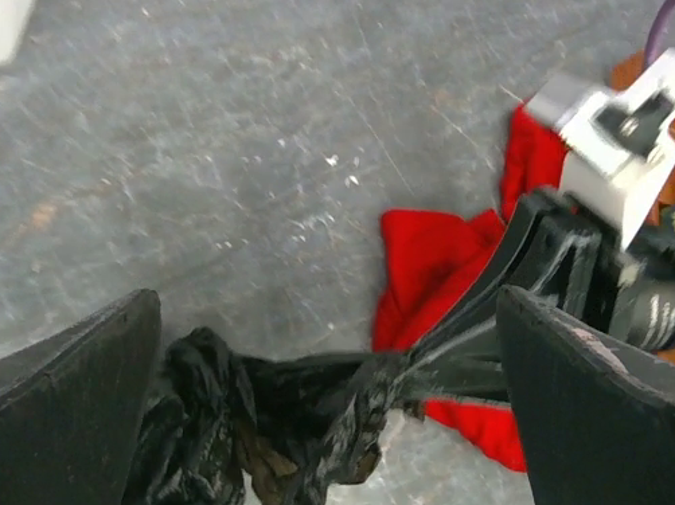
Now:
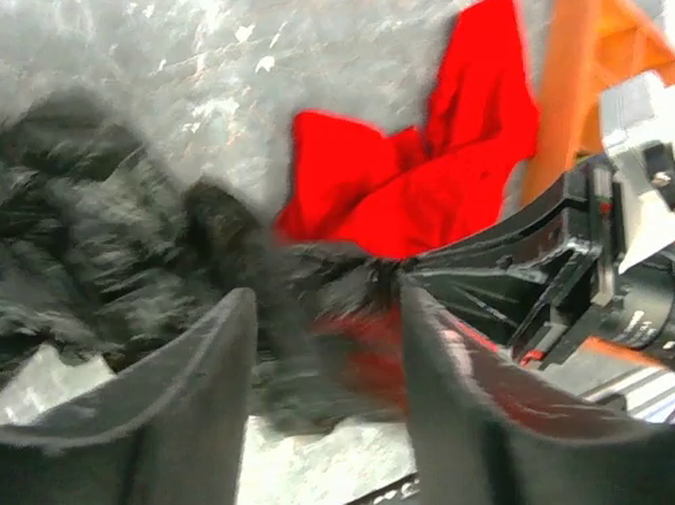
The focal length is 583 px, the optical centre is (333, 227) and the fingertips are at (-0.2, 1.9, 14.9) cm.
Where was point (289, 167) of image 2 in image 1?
[383, 259]
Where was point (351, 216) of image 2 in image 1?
[440, 292]
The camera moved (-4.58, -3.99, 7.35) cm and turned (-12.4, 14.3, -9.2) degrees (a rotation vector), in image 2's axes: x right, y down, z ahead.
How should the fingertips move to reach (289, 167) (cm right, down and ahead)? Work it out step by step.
In image 1: (383, 259)
Lens distortion: small
With the camera's turn undone = (383, 259) rotated by (12.4, -14.3, 9.2) degrees = (241, 127)
Disparity in x = 241 - 289 = -48 px
Pixels from centre = 241 - 333 = -92 px
Depth = (focal length · move right - pixels from centre · move ahead) / disparity = (583 · (-4.58) - (-92) · 7.35) / (-48) = (-2670.14 - (-676.2)) / (-48) = -1993.94 / (-48) = 41.5 cm
Right of the camera = (x - centre x) · depth / focal length = (289 - 333) · 41.5 / 583 = -3.1 cm
Down from the camera = (y - centre y) · depth / focal length = (167 - 227) · 41.5 / 583 = -4.3 cm
From the fingertips = (right, down, depth) - fingertips = (-3.1, -4.3, 41.5) - (-0.2, 1.9, 14.9) = (-2.9, -6.2, 26.6) cm
Between the fingers? no
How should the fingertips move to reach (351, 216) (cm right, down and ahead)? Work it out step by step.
In image 1: (440, 292)
Lens distortion: small
With the camera's turn undone = (440, 292) rotated by (12.4, -14.3, 9.2) degrees = (292, 170)
Disparity in x = 292 - 351 = -59 px
Pixels from centre = 292 - 333 = -41 px
Depth = (focal length · move right - pixels from centre · move ahead) / disparity = (583 · (-4.58) - (-41) · 7.35) / (-59) = (-2670.14 - (-301.35)) / (-59) = -2368.79 / (-59) = 40.1 cm
Right of the camera = (x - centre x) · depth / focal length = (351 - 333) · 40.1 / 583 = 1.2 cm
Down from the camera = (y - centre y) · depth / focal length = (216 - 227) · 40.1 / 583 = -0.8 cm
From the fingertips = (right, down, depth) - fingertips = (1.2, -0.8, 40.1) - (-0.2, 1.9, 14.9) = (1.4, -2.7, 25.2) cm
Between the fingers? no
